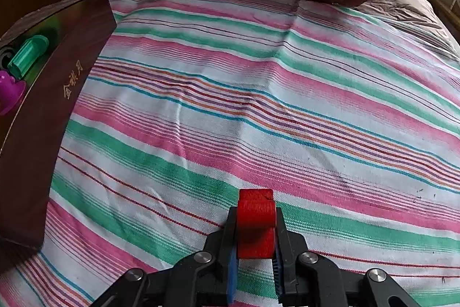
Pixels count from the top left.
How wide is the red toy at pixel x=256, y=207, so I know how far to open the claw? 16 mm
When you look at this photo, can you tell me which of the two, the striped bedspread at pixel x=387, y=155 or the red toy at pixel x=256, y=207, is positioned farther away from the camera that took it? the striped bedspread
